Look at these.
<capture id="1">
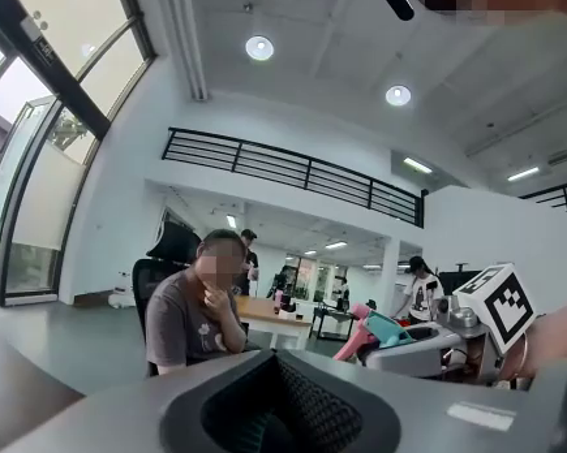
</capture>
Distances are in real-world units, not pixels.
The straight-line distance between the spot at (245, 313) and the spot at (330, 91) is 16.2 feet.
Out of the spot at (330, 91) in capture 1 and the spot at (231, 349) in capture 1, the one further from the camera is the spot at (330, 91) in capture 1.
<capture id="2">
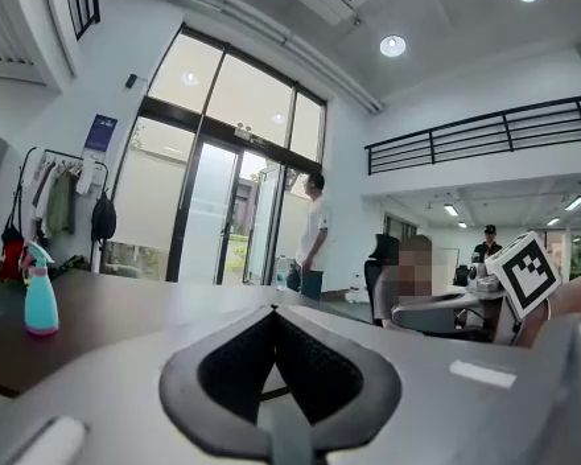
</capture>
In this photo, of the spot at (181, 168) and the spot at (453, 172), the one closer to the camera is the spot at (181, 168).
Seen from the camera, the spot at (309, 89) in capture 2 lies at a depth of 12.5 feet.
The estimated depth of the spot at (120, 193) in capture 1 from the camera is 8.8 feet.
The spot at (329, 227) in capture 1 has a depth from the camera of 15.4 feet.
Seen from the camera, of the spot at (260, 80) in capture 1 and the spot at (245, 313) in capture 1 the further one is the spot at (260, 80) in capture 1.
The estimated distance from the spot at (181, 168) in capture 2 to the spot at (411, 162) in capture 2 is 14.4 feet.
